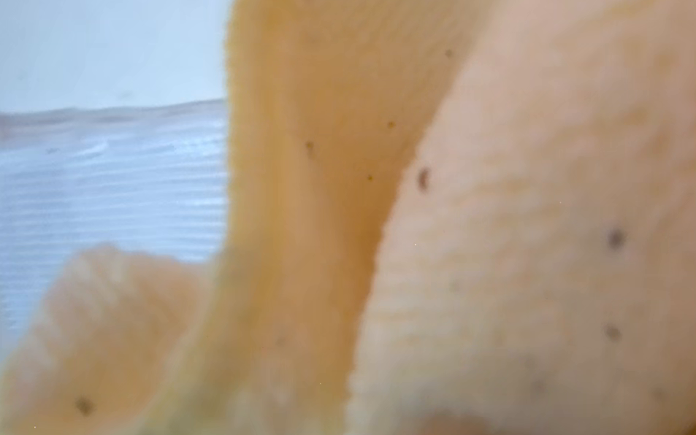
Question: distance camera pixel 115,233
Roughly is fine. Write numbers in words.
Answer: Sixteen centimetres

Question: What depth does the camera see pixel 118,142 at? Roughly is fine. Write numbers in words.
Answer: Fifteen centimetres

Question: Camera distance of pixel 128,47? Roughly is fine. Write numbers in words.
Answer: Thirteen centimetres

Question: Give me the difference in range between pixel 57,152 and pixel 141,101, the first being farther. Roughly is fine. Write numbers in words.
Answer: Three centimetres

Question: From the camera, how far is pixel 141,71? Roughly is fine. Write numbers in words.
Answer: Thirteen centimetres

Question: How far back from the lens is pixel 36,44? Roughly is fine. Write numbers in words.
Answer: Sixteen centimetres

